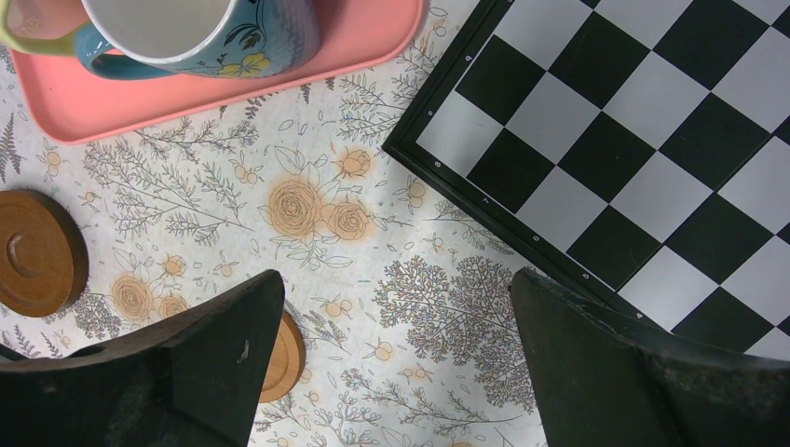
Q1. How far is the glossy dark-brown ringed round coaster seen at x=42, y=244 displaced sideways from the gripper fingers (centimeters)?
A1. Left: 29.5 cm.

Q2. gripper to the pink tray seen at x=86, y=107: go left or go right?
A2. Left.

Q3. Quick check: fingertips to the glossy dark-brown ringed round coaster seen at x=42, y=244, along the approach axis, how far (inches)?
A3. 4.7 in.

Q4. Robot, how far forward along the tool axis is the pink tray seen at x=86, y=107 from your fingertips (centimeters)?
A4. 18.4 cm.

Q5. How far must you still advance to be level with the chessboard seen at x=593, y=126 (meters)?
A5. 0.097 m.

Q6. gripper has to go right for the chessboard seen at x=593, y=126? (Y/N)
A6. Y.

